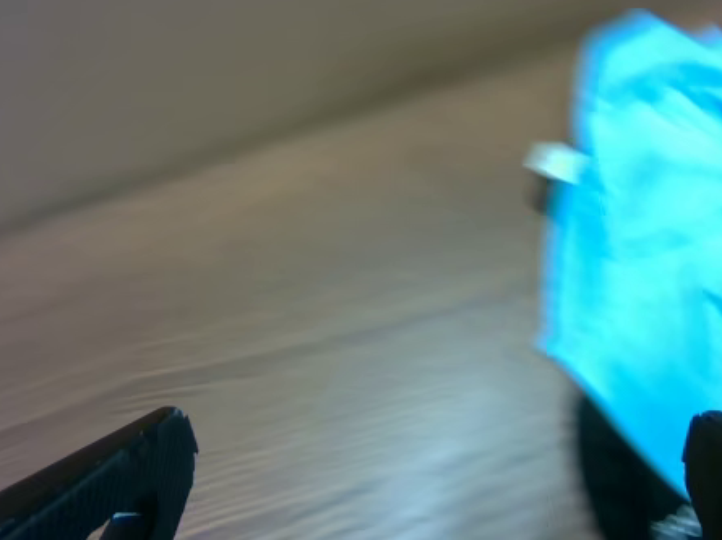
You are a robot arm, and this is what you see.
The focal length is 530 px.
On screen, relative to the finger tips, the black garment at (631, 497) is lower.
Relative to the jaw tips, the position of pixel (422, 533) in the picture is lower.
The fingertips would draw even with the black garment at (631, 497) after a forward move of 111 millimeters.
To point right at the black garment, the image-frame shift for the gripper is down.
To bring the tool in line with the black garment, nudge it right.
